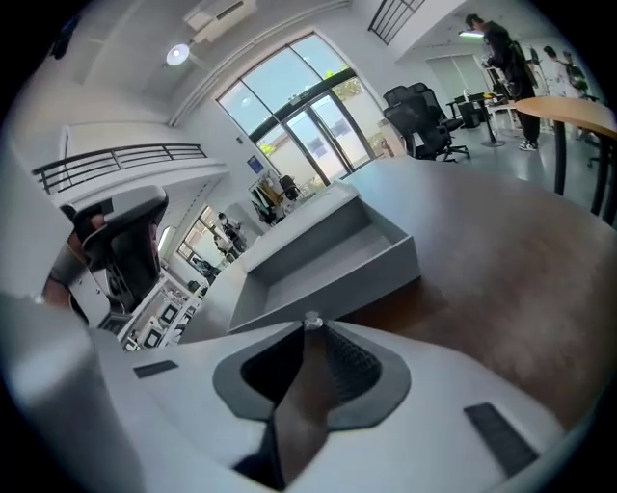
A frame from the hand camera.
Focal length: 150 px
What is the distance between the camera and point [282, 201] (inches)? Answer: roughly 154.5 inches
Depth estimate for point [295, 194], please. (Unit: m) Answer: roughly 3.905 meters
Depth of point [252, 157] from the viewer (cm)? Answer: roughly 349.0 centimeters
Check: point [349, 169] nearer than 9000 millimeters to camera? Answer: yes
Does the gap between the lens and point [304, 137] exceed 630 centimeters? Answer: no
